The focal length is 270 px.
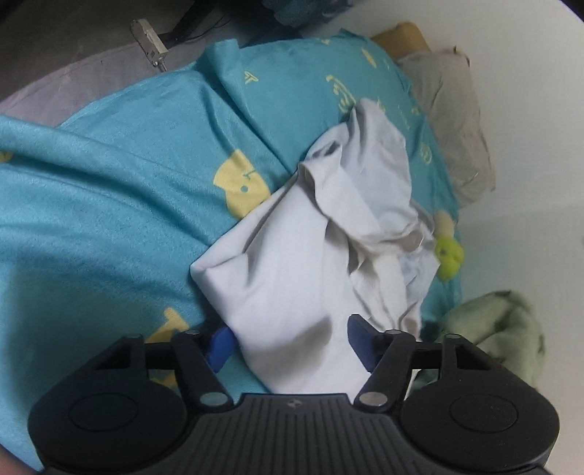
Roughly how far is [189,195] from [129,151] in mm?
50

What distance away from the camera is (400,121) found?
0.621 metres

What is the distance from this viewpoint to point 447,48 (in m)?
0.763

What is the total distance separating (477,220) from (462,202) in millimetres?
405

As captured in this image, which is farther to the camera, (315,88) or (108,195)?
(315,88)

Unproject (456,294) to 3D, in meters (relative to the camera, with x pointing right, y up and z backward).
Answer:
(0.605, -0.143, -0.877)

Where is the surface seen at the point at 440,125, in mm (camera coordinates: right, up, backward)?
(569, 510, -857)

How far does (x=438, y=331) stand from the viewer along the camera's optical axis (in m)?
0.524

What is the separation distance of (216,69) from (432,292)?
0.605 metres

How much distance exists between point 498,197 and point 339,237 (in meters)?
1.438

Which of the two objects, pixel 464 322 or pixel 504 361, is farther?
pixel 464 322

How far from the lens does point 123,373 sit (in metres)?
0.062

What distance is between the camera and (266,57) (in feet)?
0.890

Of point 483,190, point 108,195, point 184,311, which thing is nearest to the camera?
point 108,195

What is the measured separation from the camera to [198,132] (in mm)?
177

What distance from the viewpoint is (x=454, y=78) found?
758 millimetres

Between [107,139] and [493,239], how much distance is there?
1544 millimetres

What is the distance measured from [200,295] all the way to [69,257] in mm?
81

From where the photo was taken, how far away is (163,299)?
139 mm

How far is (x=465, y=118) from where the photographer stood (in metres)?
0.826

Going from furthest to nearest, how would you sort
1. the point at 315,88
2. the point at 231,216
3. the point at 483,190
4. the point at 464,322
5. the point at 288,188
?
the point at 483,190 → the point at 464,322 → the point at 315,88 → the point at 288,188 → the point at 231,216

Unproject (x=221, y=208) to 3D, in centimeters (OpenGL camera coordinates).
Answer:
(-5.0, 3.2, -17.7)

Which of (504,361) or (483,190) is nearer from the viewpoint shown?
(504,361)
